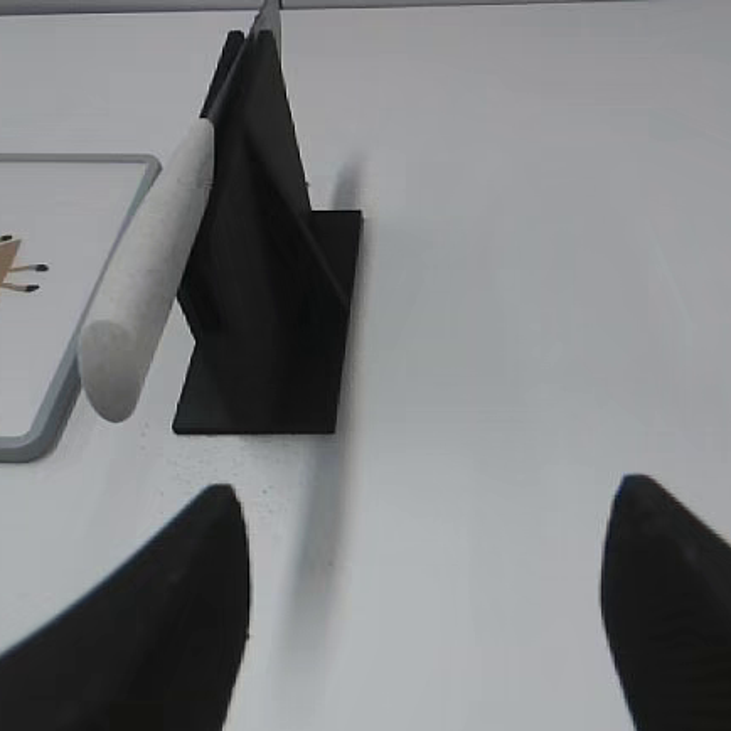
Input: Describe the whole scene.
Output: A black angled stand with a flat base sits on a white surface, with a pale, rounded handle-like piece leaning out from it towards the camera. To the left is part of a white board or tray with a grey border and a small tan and black picture on it. Two dark gripper fingers show at the bottom corners.
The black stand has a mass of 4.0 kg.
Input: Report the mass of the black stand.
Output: The black stand has a mass of 4.0 kg.
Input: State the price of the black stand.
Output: Can't tell from the photo.
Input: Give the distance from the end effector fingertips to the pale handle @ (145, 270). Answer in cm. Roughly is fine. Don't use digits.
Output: seventeen centimetres
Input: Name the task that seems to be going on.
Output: Possibly reaching for the object on the stand.
